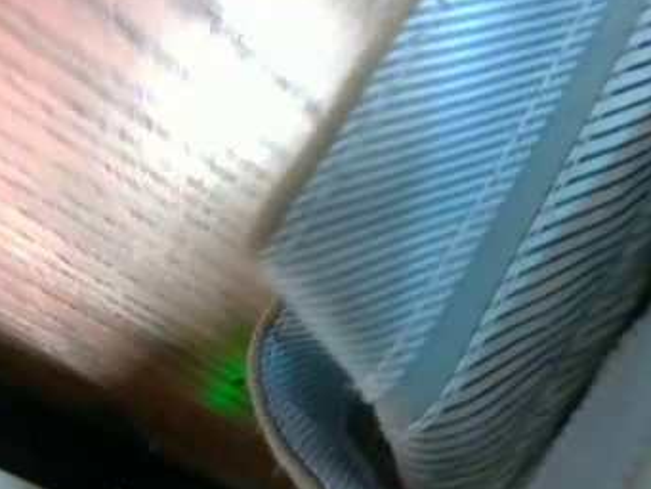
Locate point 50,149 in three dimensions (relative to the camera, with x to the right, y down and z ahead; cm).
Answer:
(-6.4, -2.2, 16.4)

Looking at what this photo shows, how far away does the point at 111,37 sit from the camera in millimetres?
148

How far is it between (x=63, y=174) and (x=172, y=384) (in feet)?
0.23

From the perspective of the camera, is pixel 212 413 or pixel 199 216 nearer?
pixel 199 216

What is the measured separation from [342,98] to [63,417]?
136mm

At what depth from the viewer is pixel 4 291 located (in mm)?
188

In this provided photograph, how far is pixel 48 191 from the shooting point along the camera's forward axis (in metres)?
0.17

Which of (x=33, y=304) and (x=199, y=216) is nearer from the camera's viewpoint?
(x=199, y=216)

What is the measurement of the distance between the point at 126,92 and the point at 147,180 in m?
0.02

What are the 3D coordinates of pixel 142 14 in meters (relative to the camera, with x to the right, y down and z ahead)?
(-0.038, -0.049, 0.144)

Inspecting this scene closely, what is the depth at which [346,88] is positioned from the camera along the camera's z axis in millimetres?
144

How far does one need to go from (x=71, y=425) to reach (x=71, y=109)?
102 millimetres

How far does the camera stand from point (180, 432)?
0.681ft

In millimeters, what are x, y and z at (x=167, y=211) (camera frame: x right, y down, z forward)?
(-39, -8, 167)

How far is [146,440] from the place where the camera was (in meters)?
0.21

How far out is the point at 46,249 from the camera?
17.9 centimetres

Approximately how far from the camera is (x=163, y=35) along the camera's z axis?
0.14 m

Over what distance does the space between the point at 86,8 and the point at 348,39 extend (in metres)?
0.06

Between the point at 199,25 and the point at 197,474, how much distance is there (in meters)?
0.15

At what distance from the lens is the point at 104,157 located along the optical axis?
0.16 metres
